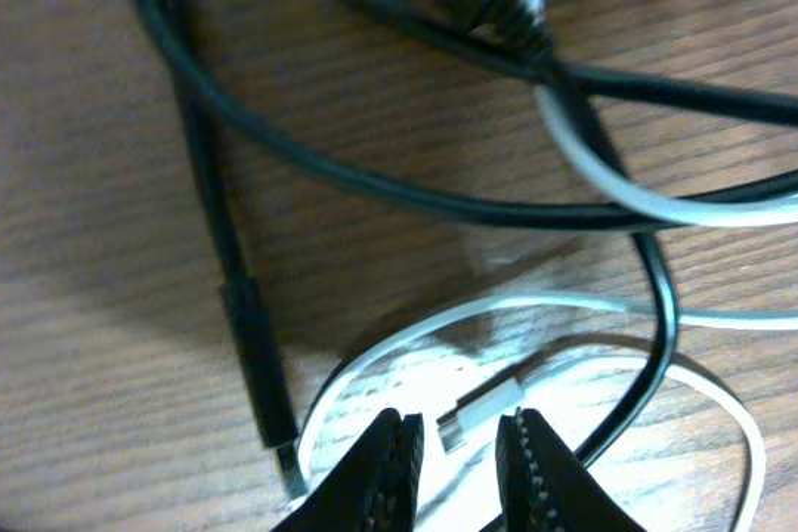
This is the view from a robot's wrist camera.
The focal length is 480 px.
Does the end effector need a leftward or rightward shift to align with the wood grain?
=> left
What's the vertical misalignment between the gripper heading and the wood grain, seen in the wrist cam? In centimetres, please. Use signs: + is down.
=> +1.5
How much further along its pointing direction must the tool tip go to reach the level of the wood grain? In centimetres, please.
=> 0.9
